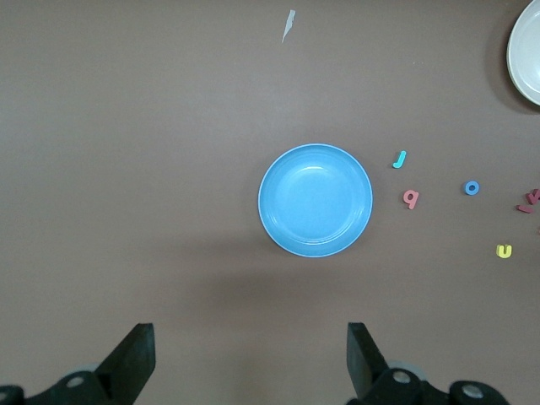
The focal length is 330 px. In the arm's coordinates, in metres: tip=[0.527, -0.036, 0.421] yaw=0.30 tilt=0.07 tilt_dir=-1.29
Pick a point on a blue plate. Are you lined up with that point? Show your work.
Blue plate: at (315, 194)
Spot straight below the gripper: (267, 203)
Error right in the picture: about 0.087 m
Error up in the picture: about 0.013 m
Picture right, in the arm's axes = (cos(yaw), sin(yaw)) = (cos(0.30), sin(0.30)) = (0.955, 0.296)
Picture up, in the arm's axes = (-sin(yaw), cos(yaw)) = (-0.296, 0.955)
Move = error right * picture right + error up * picture up = 0.087 * (0.955, 0.296) + 0.013 * (-0.296, 0.955) = (0.079, 0.038) m
Goal = tip + move = (0.527, -0.036) + (0.079, 0.038) = (0.606, 0.002) m
Distance to move = sqrt(0.079^2 + 0.038^2) = 0.088 m
Lined up (within 0.02 m)? 0.088 >= 0.02, so no
